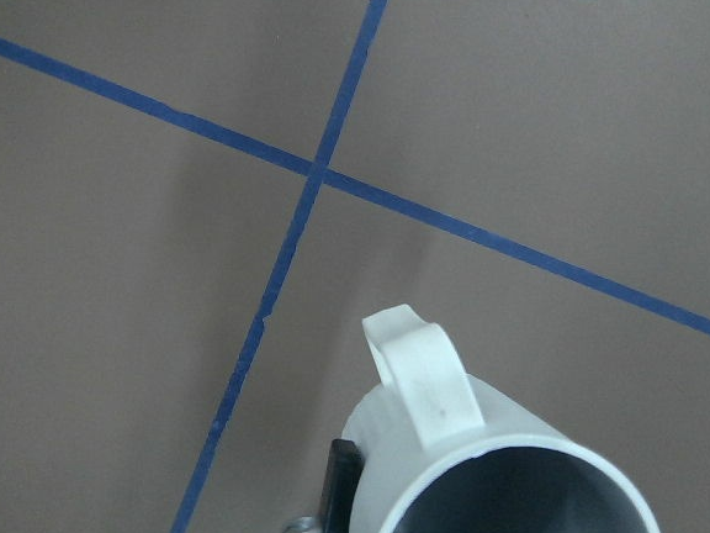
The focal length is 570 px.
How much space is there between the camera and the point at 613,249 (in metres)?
0.388

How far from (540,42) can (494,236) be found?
124mm

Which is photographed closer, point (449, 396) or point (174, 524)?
point (449, 396)

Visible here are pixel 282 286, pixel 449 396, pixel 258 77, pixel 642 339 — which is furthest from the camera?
pixel 642 339

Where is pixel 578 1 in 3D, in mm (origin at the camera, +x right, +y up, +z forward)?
(139, 164, 359)

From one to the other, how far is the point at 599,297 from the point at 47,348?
37.0 centimetres

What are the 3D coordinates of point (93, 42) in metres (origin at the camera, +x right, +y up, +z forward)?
(-0.158, 0.135, 0.342)

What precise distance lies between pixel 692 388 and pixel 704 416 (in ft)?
0.081

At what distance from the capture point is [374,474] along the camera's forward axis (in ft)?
0.566

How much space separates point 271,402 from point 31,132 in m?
0.230

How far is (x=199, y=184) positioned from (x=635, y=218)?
0.942ft

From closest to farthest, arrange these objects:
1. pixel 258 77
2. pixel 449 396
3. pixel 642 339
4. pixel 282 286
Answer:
pixel 449 396 → pixel 258 77 → pixel 282 286 → pixel 642 339

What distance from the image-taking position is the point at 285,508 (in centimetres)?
40.4

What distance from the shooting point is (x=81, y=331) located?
371 millimetres

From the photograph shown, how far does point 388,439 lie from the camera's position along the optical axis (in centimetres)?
17.7

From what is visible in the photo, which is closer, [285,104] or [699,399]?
[285,104]

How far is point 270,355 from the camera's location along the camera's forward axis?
38.4 cm

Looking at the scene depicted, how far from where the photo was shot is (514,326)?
1.289 feet

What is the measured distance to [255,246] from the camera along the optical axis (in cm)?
37.0

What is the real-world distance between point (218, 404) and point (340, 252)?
132 millimetres

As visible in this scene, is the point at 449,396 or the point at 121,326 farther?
the point at 121,326

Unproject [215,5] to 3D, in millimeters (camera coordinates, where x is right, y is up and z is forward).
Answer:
(-84, 157, 343)

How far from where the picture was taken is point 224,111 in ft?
1.163
